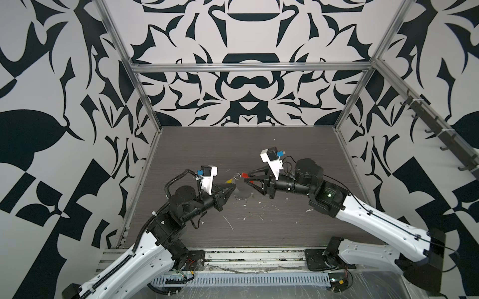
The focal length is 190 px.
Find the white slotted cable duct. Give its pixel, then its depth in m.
(288, 279), 0.714 m
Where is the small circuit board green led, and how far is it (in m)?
(339, 282), 0.709 m
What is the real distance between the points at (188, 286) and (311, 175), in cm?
61.9
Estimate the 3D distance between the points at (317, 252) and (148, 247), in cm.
63.9
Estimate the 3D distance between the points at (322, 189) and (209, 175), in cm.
33.9
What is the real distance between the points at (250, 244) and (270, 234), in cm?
9.5
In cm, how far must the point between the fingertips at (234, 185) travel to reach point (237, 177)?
3.1
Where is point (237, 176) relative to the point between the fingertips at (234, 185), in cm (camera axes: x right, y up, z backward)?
1.0, 3.1, -0.1
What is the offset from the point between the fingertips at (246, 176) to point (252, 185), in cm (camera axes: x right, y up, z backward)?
1.7, -2.4, 2.3
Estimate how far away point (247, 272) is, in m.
0.722
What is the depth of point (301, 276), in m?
0.721
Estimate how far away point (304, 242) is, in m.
0.801
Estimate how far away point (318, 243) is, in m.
0.800
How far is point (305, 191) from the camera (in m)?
0.544
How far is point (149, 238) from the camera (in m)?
0.502
